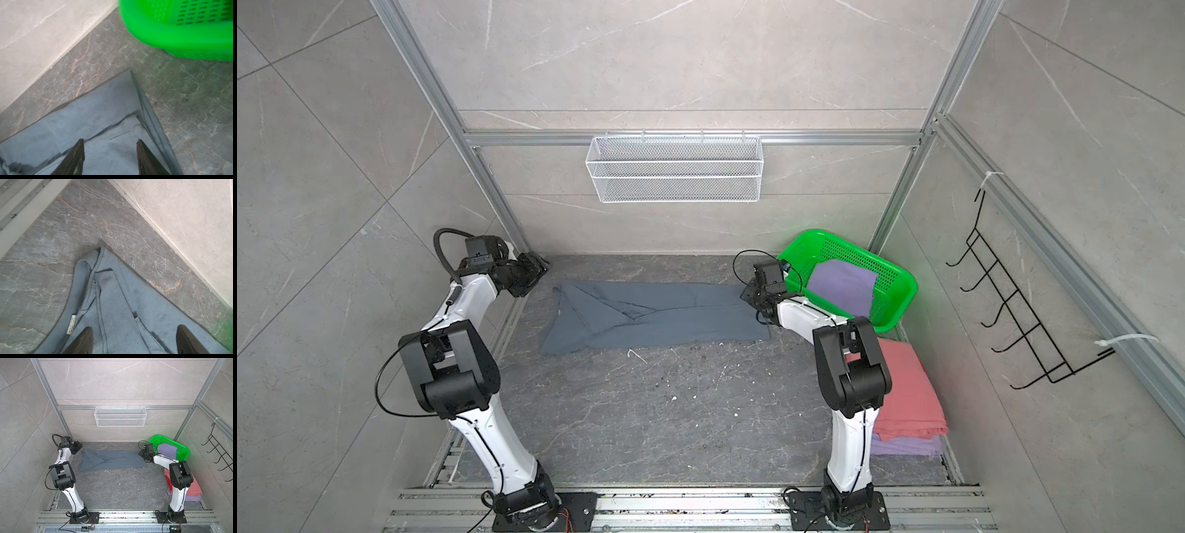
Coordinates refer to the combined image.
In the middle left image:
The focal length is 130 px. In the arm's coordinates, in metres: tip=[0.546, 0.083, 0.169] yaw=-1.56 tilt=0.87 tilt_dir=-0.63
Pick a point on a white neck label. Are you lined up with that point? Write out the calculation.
White neck label: at (71, 324)
Going straight down, the gripper lands at: (81, 310)
Error right in the image ~ -0.013 m
Error up in the image ~ -0.019 m
Image right, in the arm's axes = (cos(yaw), sin(yaw)) = (cos(-1.56), sin(-1.56)) = (0.011, -1.000)
Image up, in the arm's axes = (-sin(yaw), cos(yaw)) = (1.000, 0.011)
Move = error right * image right + error up * image up = -0.013 * (0.011, -1.000) + (-0.019) * (1.000, 0.011) = (-0.019, 0.013) m
Goal = tip + move = (0.546, 0.083) + (-0.019, 0.013) = (0.527, 0.096) m
Length of the move = sqrt((-0.019)**2 + 0.013**2) = 0.023 m
Lined up (within 0.02 m)? 0.023 >= 0.02, so no
